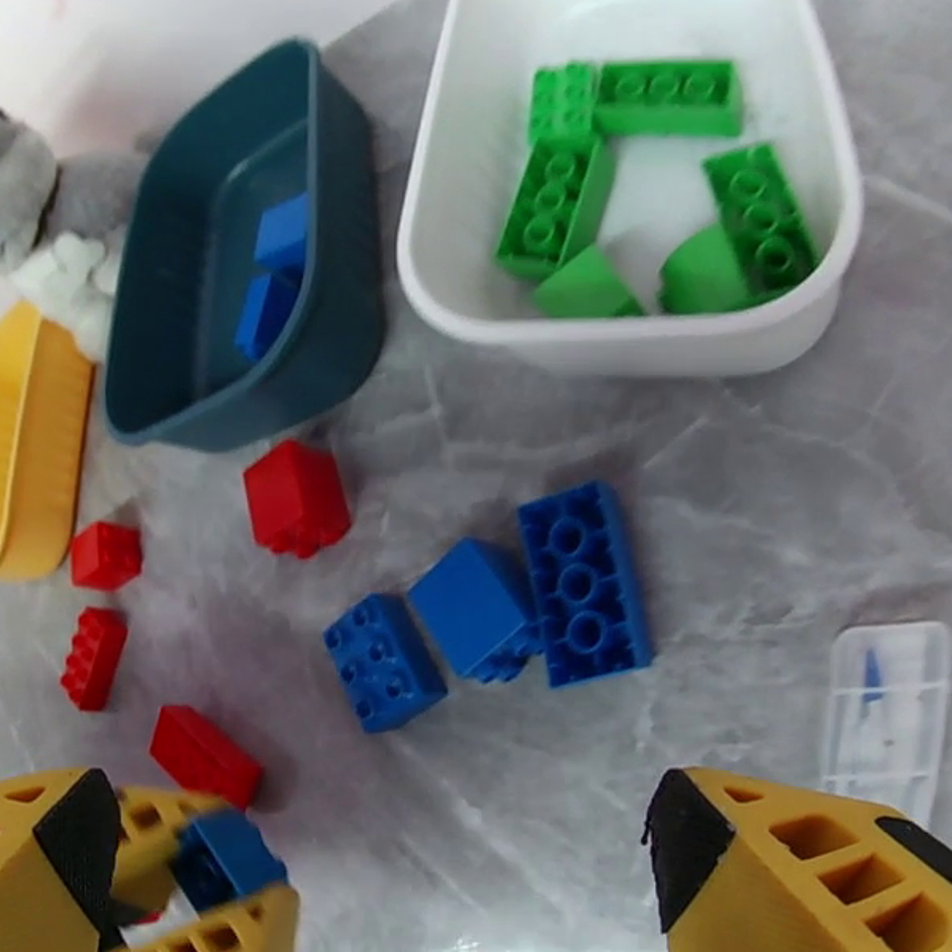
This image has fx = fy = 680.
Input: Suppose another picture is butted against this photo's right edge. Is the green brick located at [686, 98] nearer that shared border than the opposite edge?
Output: yes
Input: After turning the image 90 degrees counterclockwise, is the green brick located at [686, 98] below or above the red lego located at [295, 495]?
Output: above
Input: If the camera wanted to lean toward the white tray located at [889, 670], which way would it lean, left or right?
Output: right
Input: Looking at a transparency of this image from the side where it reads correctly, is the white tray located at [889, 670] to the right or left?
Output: right
